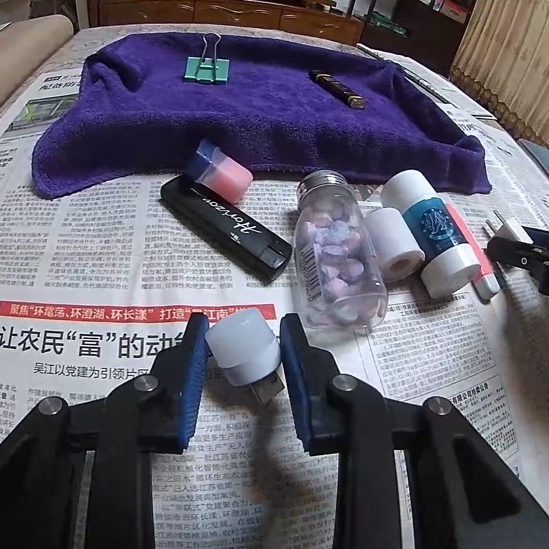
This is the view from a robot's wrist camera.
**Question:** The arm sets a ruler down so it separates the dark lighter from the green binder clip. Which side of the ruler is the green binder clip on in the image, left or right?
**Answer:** left

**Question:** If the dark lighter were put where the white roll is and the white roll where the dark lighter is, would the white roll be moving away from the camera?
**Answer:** yes

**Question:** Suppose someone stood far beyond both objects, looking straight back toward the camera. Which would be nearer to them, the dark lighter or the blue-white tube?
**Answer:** the dark lighter

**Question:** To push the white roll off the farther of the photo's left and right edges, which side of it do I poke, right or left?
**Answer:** right

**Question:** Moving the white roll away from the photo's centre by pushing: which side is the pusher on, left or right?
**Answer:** left

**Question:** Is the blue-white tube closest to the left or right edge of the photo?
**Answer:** right

